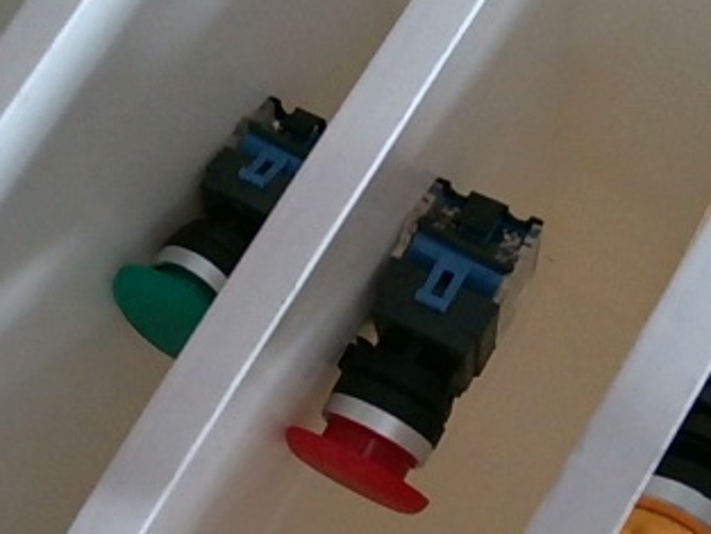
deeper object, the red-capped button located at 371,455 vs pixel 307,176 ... The red-capped button located at 371,455.
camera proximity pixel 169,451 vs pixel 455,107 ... Pixel 169,451.
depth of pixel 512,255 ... 21.4 cm.
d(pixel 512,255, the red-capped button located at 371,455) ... 5.8 cm.
